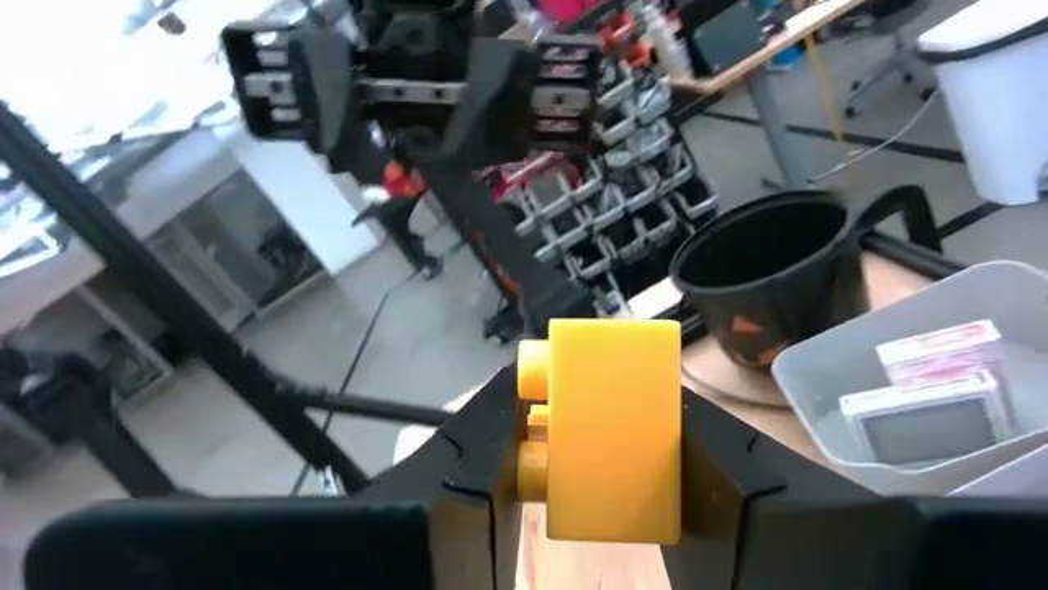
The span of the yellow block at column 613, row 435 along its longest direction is 3 centimeters.
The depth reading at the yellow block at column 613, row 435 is 7 centimeters.
